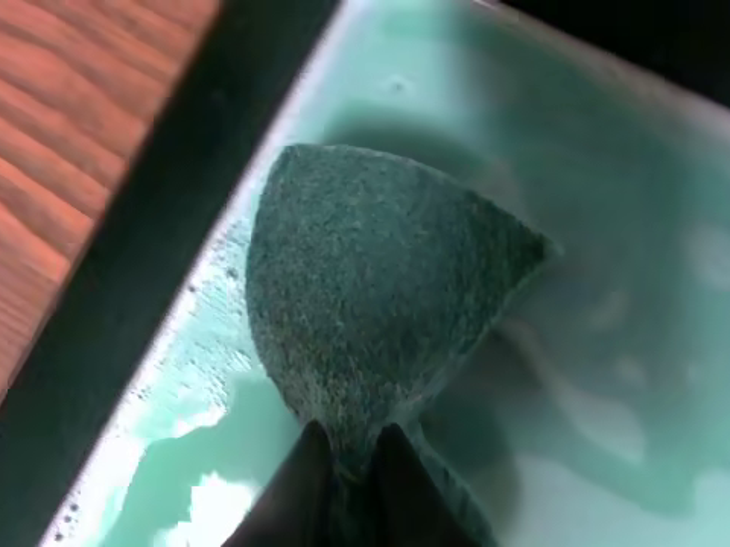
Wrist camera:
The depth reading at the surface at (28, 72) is 138 millimetres.
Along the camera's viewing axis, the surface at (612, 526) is 124 millimetres out.
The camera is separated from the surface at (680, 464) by 124 millimetres.
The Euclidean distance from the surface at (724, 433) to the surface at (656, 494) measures 23 millimetres.
